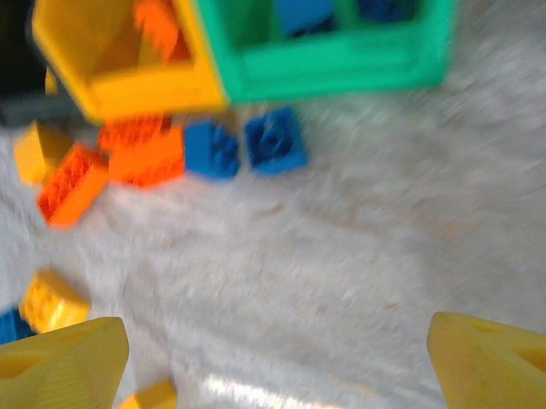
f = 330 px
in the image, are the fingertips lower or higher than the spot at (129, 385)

Higher.

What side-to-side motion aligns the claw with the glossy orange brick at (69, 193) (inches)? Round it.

Left by 6in.

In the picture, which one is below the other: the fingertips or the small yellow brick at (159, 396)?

The small yellow brick at (159, 396).

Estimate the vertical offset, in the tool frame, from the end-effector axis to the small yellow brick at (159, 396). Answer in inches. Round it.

Down by 5in.

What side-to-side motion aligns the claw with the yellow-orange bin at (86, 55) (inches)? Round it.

Left by 5in.

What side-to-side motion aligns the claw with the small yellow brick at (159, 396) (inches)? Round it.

Left by 3in.

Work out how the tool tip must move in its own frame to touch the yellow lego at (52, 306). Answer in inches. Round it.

Left by 7in, down by 4in and forward by 5in.

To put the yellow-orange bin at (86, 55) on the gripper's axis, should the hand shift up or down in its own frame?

Up.

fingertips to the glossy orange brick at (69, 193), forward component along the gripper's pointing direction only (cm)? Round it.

Roughly 17cm.

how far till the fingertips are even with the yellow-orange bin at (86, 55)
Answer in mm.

Roughly 190mm.

